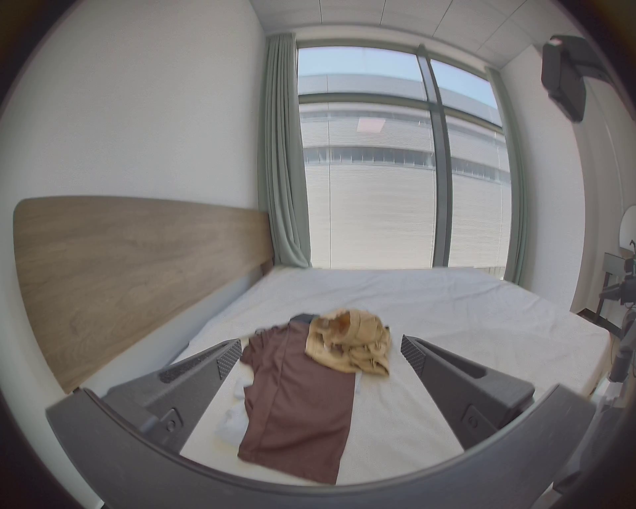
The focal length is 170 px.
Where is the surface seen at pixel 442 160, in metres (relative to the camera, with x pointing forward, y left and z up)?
(1.292, -1.195, 0.906)

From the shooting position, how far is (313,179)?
1463 mm

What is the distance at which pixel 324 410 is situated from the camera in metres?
0.28

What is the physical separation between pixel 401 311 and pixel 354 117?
1.70 meters

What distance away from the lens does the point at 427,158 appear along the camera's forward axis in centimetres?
139.1

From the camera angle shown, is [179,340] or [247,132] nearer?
[179,340]

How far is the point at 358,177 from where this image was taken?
1451 mm

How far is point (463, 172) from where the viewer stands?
4.205 ft

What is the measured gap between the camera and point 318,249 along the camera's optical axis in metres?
1.57

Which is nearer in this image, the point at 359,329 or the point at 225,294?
the point at 359,329

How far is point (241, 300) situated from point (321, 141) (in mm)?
1459

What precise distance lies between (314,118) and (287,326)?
174.6 cm

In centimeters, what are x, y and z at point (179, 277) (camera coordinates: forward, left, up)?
(50.2, 48.9, -7.8)

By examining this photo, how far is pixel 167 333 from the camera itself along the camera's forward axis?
0.43 m

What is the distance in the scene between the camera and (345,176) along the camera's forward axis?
145.2 centimetres

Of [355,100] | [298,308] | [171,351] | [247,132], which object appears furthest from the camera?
[355,100]

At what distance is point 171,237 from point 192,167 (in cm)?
34.3

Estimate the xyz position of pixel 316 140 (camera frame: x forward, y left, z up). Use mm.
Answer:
(1401, 9, 1053)

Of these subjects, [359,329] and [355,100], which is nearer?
[359,329]

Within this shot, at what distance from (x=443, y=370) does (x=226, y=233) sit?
949mm

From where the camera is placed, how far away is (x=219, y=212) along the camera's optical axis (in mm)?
770

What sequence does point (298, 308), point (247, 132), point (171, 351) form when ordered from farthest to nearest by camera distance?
1. point (247, 132)
2. point (298, 308)
3. point (171, 351)

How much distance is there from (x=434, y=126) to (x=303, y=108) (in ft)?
4.41
